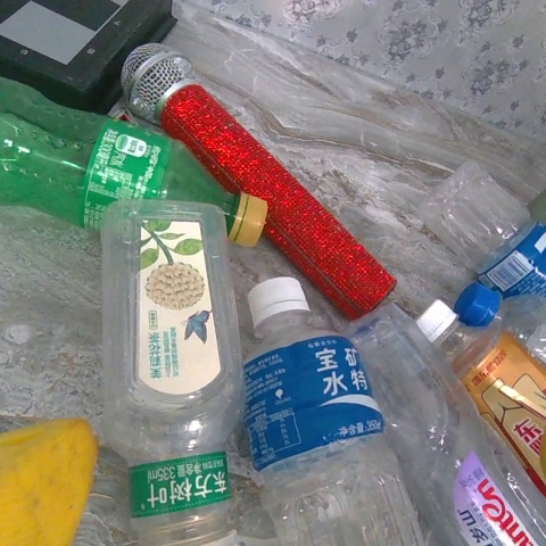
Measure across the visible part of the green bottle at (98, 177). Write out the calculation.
Physical span ≈ 5.5 cm
Edge pixels: (82, 225), (117, 121)
Span in the image = √((117 - 82)² + (225 - 121)²) = 110 px
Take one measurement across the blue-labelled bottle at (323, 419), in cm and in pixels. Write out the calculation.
Physical span ≈ 5.8 cm
Edge pixels: (251, 445), (375, 401)
Span in the image = √((375 - 251)² + (445 - 401)²) = 132 px
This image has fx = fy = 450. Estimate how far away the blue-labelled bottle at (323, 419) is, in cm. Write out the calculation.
Distance = focal length · physical span / span in the image = 450 · 5.8 / 132 = 19.8 cm
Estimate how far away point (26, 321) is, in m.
0.216
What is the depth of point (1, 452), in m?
0.075
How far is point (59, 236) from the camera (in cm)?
24.5
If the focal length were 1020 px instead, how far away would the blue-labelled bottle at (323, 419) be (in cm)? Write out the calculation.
Distance = focal length · physical span / span in the image = 1020 · 5.8 / 132 = 44.8 cm
